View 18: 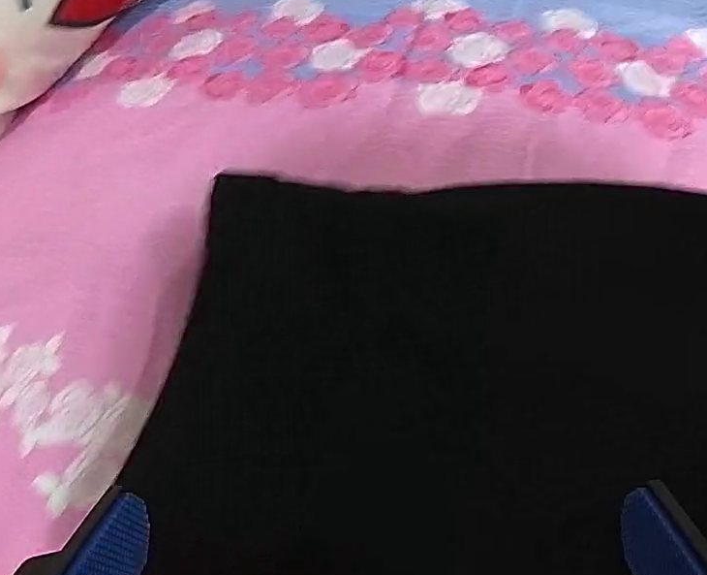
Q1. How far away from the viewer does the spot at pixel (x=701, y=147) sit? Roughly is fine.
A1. 289 millimetres

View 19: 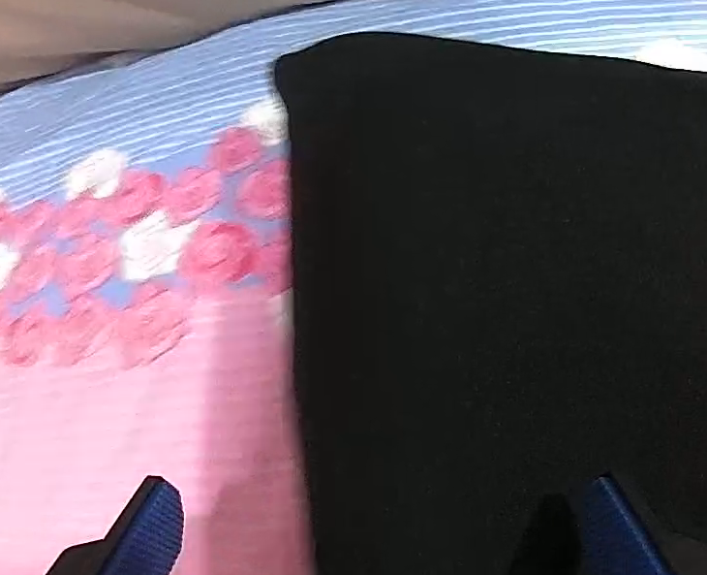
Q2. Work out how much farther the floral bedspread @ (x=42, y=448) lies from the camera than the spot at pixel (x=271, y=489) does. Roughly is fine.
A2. 27 millimetres

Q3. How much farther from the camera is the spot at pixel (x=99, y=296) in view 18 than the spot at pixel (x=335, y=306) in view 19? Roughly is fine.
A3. 97 millimetres

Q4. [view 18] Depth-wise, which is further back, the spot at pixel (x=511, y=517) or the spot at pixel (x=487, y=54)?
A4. the spot at pixel (x=487, y=54)

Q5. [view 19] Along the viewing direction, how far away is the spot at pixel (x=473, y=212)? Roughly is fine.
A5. 164 millimetres

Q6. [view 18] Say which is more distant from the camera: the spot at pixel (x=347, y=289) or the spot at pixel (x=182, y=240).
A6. the spot at pixel (x=182, y=240)

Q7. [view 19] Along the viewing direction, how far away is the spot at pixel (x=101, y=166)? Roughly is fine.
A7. 282 millimetres

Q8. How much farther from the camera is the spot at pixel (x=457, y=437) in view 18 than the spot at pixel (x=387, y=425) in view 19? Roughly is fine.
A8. 46 millimetres

